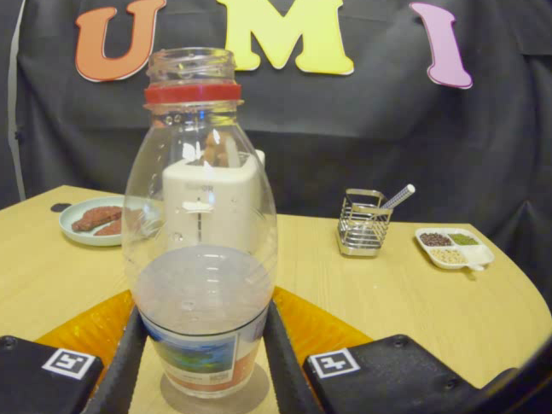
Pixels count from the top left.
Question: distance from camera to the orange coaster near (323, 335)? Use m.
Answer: 0.102 m

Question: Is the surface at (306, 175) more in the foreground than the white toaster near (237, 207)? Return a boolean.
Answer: False

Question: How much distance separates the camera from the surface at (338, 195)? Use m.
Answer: 0.686 m

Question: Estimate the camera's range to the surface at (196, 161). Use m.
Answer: 0.083 m

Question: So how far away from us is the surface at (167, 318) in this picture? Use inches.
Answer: 3.7 in

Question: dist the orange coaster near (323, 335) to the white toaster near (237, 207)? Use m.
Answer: 0.070 m

